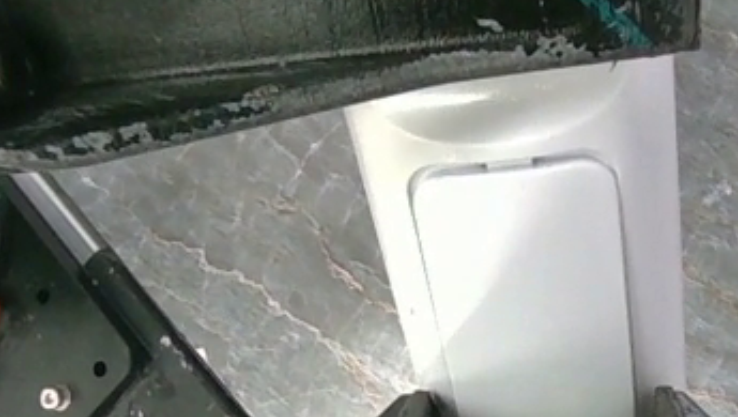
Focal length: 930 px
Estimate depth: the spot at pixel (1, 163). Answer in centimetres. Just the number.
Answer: 10.2
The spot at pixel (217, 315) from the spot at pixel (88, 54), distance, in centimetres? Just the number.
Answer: 26.7
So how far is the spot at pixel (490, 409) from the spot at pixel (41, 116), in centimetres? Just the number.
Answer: 7.3
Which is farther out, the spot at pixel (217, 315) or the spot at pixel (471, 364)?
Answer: spot at pixel (217, 315)
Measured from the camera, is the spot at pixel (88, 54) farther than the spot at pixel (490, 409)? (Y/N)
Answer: N
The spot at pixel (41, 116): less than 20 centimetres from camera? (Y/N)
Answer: Y
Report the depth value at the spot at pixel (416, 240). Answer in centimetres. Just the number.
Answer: 12.8
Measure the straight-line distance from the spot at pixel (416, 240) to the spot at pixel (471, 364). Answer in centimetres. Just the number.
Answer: 2.1
